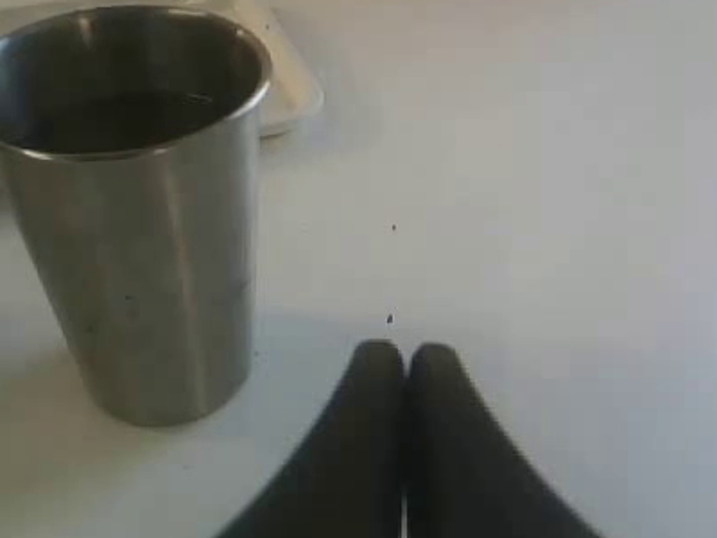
Input: camera to the tumbler at <120, 208> longer than camera to the point at <470, 338>?
Output: no
Input: camera to the point at <52, 239> longer than camera to the point at <368, 266>?
Output: no
Input: camera to the point at <215, 416> longer than camera to the point at <273, 520>?
Output: yes
Input: camera to the point at <232, 90> longer than camera to the point at <296, 198>?
Output: no
Input: Tell me the distance between the tumbler at <120, 208> and the point at <273, 520>.
Output: about 17.4 centimetres
Input: What's the 3D distance the point at <52, 239> to the point at <296, 198>?
Output: about 17.9 centimetres
Input: The point at <232, 90> from the point at <368, 266>, distance?
Output: about 12.2 centimetres
